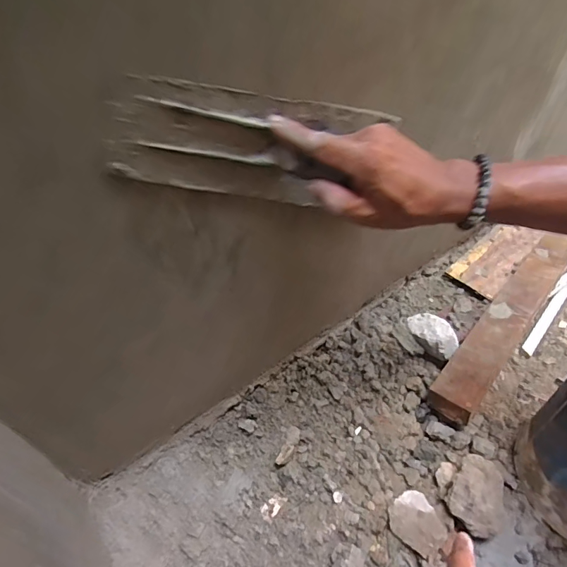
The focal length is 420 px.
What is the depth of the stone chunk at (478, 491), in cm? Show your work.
Edge pixels: (474, 454), (474, 537)
Real span ≈ 10.0 cm
Span in the image = 537 − 454 = 83 px
Depth = focal length × real span ÷ span in the image = 420 × 10.0 ÷ 83 = 50.6 cm
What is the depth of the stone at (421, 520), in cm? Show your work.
Edge pixels: (396, 497), (437, 553)
Real span ≈ 8.0 cm
Span in the image = √((437 − 396)² + (553 − 497)²) = 69 px
Depth = focal length × real span ÷ span in the image = 420 × 8.0 ÷ 69 = 48.7 cm
